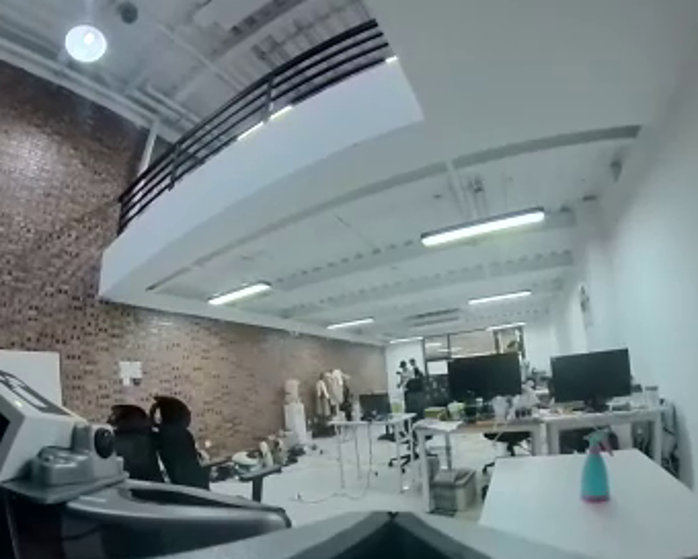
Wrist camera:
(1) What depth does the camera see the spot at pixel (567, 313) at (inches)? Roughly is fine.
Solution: It's about 173in away.
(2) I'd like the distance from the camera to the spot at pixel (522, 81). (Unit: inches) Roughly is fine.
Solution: Estimated at 53in.
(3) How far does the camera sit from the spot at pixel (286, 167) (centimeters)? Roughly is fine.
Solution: It's roughly 212cm from the lens.
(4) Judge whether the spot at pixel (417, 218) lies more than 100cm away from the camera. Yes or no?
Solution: yes
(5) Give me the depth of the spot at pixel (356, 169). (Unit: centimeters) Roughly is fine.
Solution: 207cm or so.
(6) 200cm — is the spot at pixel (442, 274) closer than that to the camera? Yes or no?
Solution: no
